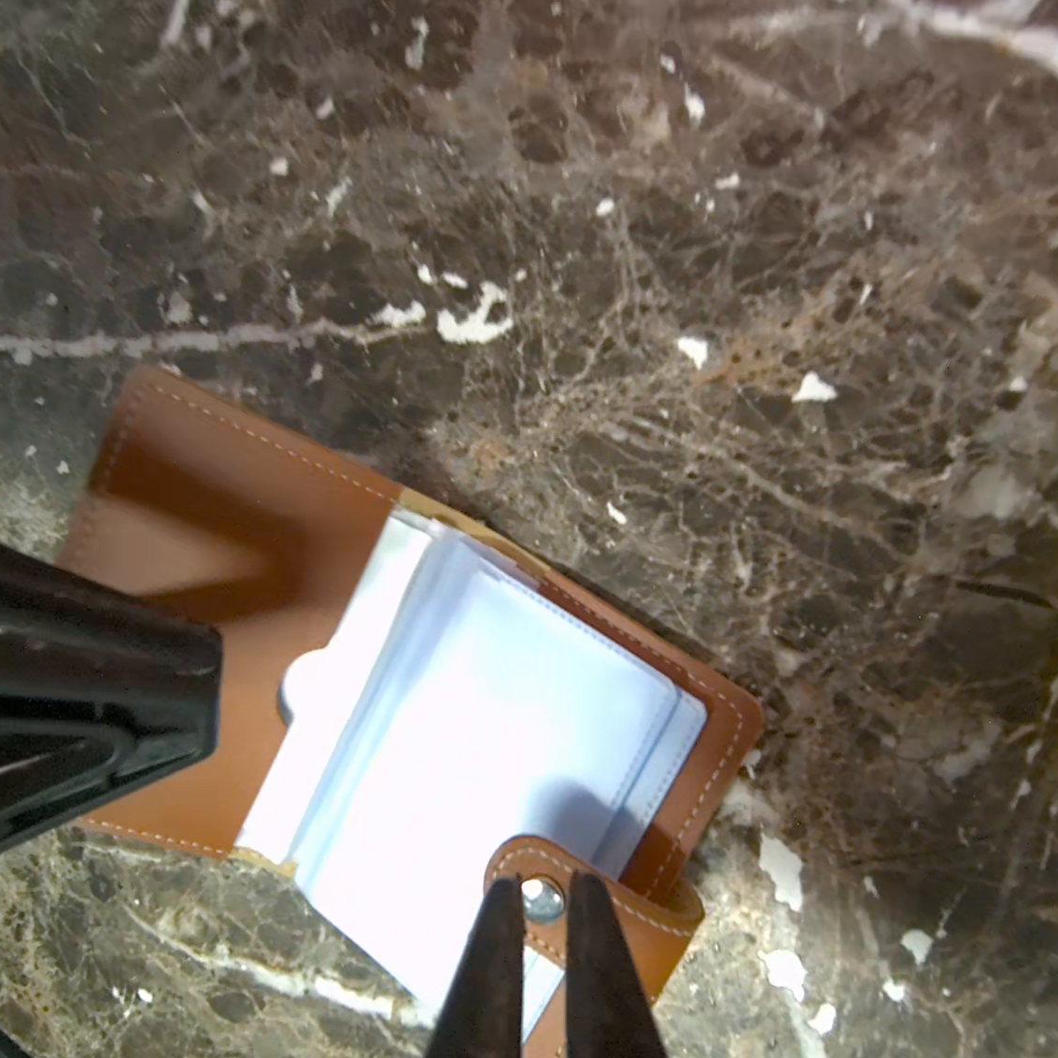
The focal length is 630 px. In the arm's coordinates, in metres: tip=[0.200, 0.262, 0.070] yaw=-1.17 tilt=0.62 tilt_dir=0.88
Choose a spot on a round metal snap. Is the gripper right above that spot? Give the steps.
Round metal snap: at (543, 900)
Where the gripper would land: (602, 806)
Error right in the image ≈ -0.008 m
Error up in the image ≈ -0.012 m
Image right, in the arm's axes = (cos(yaw), sin(yaw)) = (cos(-1.17), sin(-1.17)) = (0.390, -0.921)
Image up, in the arm's axes = (-sin(yaw), cos(yaw)) = (0.921, 0.390)
Move = error right · image right + error up · image up = -0.008 · (0.390, -0.921) + (-0.012) · (0.921, 0.390) = (-0.014, 0.003) m
New position = tip + move = (0.200, 0.262) + (-0.014, 0.003) = (0.186, 0.265) m
Length of the move = √((-0.014)² + 0.003²) = 0.014 m
Lined up (within 0.02 m)? 0.014 < 0.02, so yes
